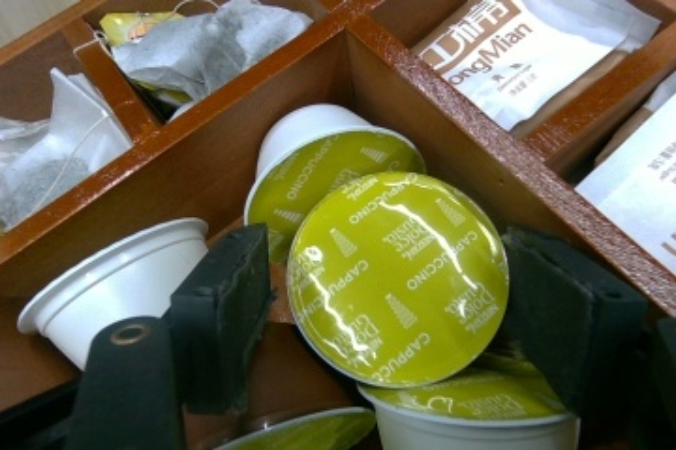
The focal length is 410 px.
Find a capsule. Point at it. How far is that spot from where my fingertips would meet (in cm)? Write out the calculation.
Where the fingertips would meet: pixel (380, 248), depth ~ 11.2 cm
Capsule: pixel (397, 276), depth ~ 9.1 cm
Forward = object depth - fingertip depth = 9.1 - 11.2 = -2.1 cm
Right of the fingertips ~ 0.2 cm
Down from the fingertips ~ 0.5 cm
Distance = sqrt(forward**2 + right**2 + down**2) = sqrt((-2.1)**2 + 0.2**2 + 0.5**2) = 2.2 cm
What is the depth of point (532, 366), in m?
0.082
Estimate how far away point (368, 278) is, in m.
0.092
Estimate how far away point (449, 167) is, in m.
0.108
